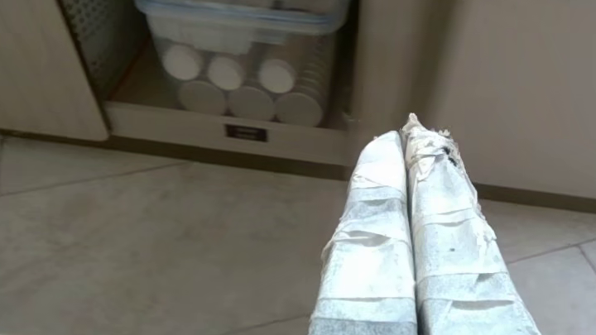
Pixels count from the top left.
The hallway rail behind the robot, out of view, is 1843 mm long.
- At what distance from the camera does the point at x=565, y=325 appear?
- About 767 mm
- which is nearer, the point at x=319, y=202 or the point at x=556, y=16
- The point at x=556, y=16
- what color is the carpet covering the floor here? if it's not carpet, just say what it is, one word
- Tile
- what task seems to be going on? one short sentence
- The gripper seems to be near an open low cabinet, maybe to fetch or put away something.
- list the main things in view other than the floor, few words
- Open low cabinet, clear lidded bin, white round-ended items, wrapped gripper fingers
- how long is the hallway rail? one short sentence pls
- The hallway rail is 1843 mm long.
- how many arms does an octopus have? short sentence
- An octopus has eight arms.
